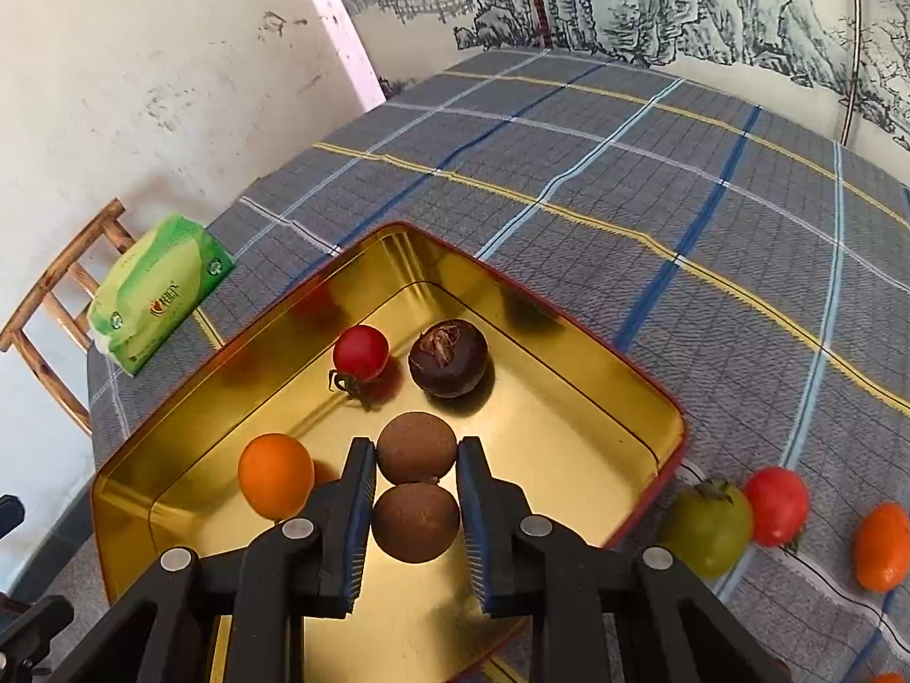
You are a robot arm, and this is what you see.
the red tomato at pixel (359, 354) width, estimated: 1.1 inches.
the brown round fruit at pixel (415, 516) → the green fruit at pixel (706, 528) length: 3.8 inches.
